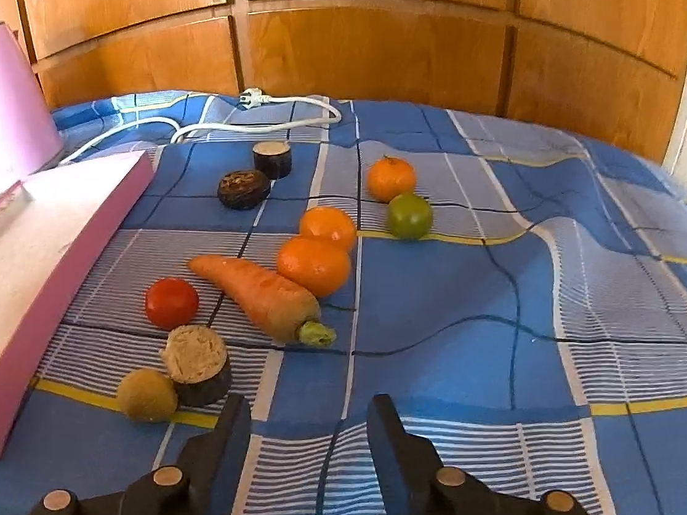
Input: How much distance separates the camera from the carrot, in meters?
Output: 0.184 meters
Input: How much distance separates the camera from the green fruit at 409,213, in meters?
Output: 0.246 meters
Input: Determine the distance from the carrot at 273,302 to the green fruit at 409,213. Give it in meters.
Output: 0.122 meters
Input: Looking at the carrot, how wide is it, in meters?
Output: 0.027 meters
